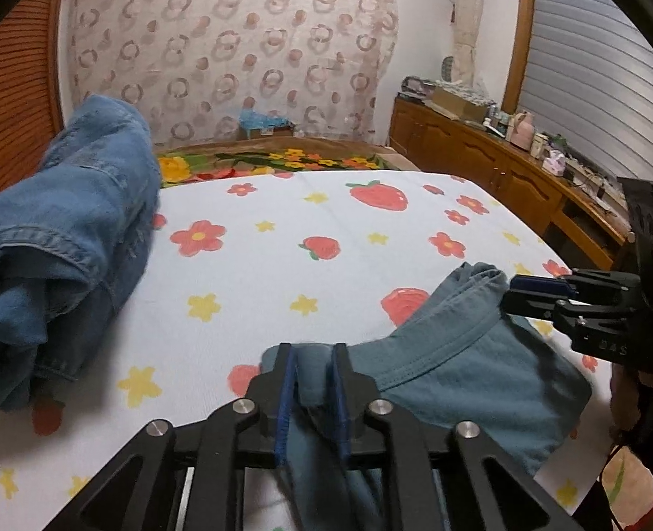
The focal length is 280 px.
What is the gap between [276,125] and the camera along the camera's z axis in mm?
1652

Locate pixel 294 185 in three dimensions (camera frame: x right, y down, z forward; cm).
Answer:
(-3.9, -9.7, 33.8)

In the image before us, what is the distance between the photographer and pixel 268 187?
329 mm

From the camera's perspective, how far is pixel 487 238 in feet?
1.03

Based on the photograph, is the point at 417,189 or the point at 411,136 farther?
the point at 411,136

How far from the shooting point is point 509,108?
1.40 meters

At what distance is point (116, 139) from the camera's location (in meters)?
0.15

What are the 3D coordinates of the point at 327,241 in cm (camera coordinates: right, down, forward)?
(0.1, -2.2, 26.0)

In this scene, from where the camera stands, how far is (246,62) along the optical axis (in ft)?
4.72

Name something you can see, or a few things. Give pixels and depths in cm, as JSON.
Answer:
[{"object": "patterned curtain", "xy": [229, 52], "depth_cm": 135.4}, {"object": "wooden cabinet", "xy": [483, 158], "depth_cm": 132.6}]

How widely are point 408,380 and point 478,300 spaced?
0.08 meters

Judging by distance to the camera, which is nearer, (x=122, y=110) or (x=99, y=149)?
(x=99, y=149)

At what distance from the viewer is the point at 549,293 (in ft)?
0.54

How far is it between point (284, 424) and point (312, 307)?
127 millimetres

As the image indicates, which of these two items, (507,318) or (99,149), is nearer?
(99,149)

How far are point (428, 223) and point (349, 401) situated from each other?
27.4 cm

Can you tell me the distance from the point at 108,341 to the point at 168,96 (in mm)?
1884

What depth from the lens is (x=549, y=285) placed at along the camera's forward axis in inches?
6.61
